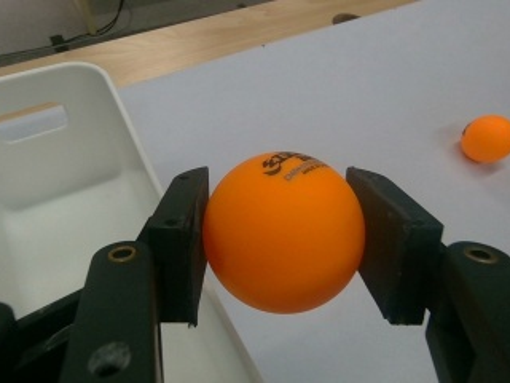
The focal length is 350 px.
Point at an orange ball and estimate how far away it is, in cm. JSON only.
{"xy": [490, 139], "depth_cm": 28.4}
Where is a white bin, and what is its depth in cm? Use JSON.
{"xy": [32, 189], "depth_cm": 23.9}
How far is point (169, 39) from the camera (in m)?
0.406
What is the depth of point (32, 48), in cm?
141.9
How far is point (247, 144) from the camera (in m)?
0.300
